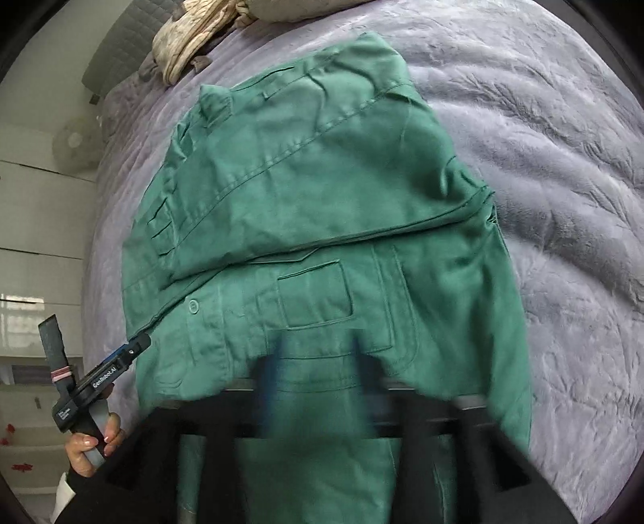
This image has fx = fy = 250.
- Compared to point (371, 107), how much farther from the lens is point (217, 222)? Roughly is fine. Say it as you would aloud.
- Seventy-five millimetres.
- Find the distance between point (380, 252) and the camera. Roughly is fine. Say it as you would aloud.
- One hundred fifty millimetres.
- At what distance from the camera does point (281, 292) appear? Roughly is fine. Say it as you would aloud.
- One hundred eighty-one millimetres.
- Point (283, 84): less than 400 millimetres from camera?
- Yes.
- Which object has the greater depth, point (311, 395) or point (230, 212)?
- Point (230, 212).
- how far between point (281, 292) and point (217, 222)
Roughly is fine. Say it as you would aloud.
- One hundred six millimetres.
